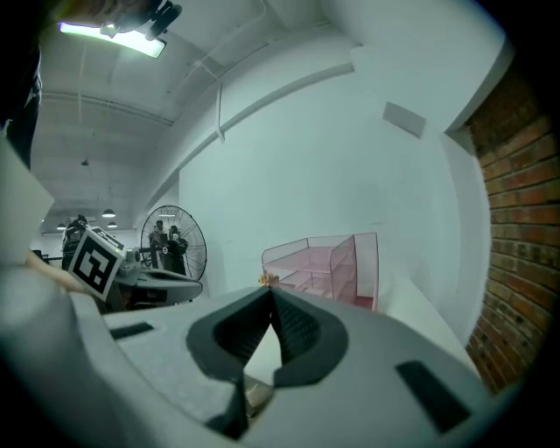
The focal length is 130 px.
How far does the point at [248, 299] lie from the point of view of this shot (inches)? 3.2
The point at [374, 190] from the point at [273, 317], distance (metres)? 0.709
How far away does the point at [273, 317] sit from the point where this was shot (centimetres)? 9.4
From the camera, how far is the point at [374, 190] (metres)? 0.554
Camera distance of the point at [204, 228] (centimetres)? 124.2
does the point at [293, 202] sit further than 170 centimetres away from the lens no
